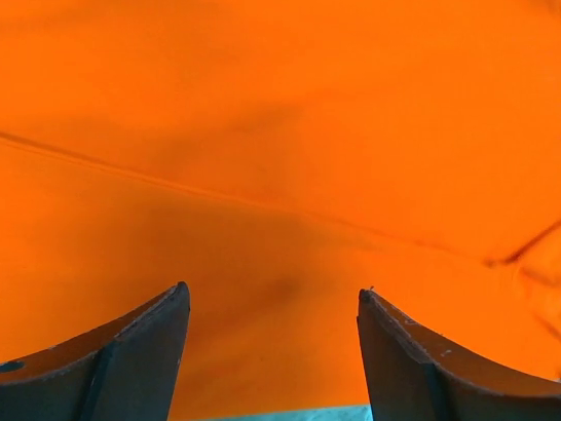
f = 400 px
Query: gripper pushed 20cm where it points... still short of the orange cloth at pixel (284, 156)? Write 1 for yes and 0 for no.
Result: 0
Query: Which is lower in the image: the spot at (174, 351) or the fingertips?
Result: the spot at (174, 351)
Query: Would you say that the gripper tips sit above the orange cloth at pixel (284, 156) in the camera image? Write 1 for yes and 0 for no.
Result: 0
